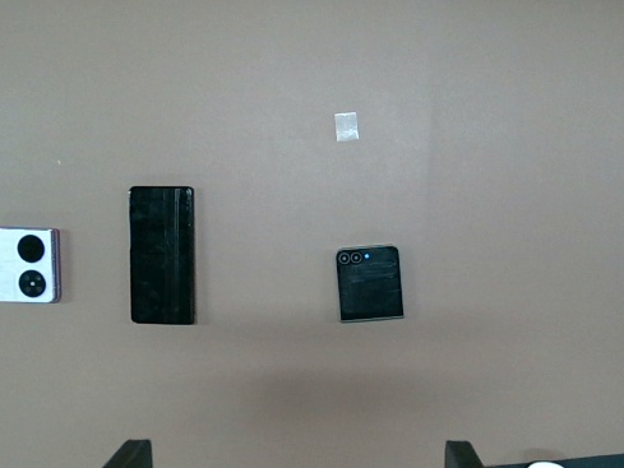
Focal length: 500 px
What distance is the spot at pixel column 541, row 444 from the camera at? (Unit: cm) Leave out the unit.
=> 55.3
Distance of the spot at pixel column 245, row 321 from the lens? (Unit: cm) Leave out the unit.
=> 57.0
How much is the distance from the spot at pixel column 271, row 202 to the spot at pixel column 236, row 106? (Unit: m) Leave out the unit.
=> 0.112
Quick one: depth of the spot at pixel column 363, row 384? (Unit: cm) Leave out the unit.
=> 56.4
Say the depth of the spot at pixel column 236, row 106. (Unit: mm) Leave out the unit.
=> 562
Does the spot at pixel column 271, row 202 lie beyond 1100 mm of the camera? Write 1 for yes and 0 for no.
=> 0
